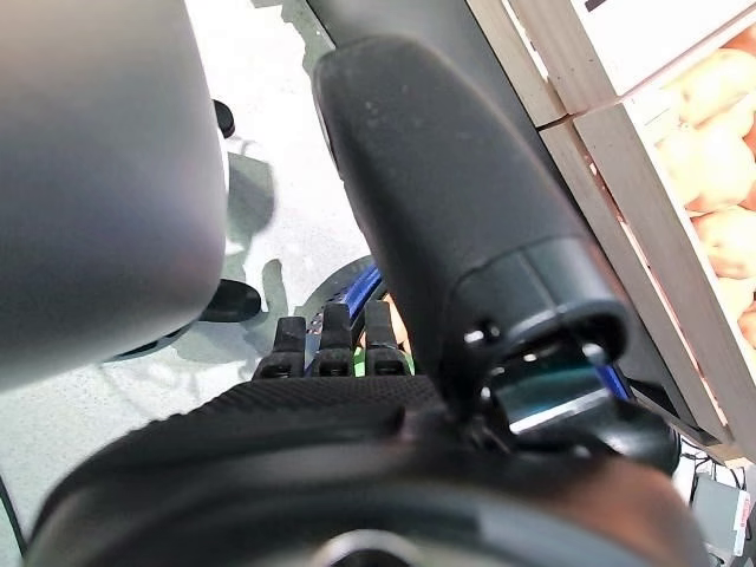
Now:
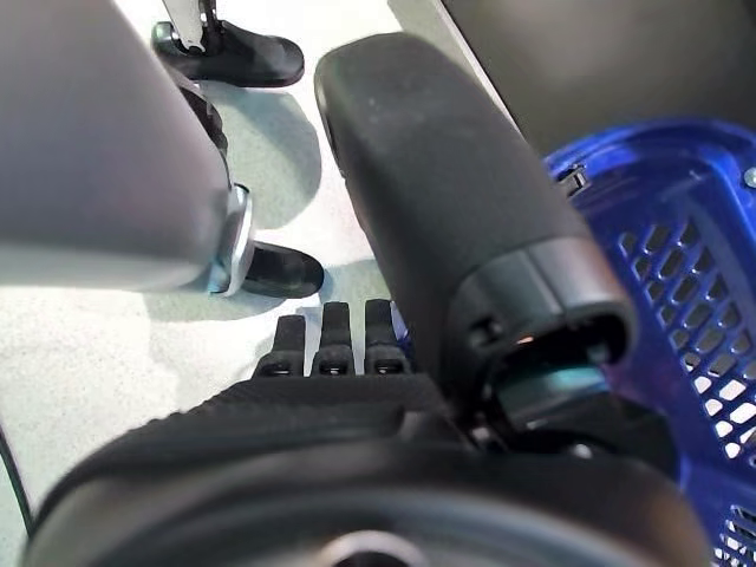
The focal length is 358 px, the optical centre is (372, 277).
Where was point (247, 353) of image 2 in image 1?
[198, 368]
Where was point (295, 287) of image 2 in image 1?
[237, 312]
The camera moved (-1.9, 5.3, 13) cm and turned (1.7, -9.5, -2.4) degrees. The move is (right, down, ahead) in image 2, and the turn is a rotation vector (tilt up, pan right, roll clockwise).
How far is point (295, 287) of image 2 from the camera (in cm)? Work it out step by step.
Match in image 1: (237, 312)
Lens distortion: small
Without the rotation = (237, 312) rotated by (-1.7, 9.5, 2.4) degrees = (300, 317)
Shift in y = 317 − 287 = 30 px
Pixels from centre = 317 − 277 = 40 px
Depth = (focal length × move down − pixels from centre × move ahead) / shift = (358 × 5.3 − 40 × 13) / 30 = (1897.4 − 520) / 30 = 1377.4 / 30 = 45.9 cm
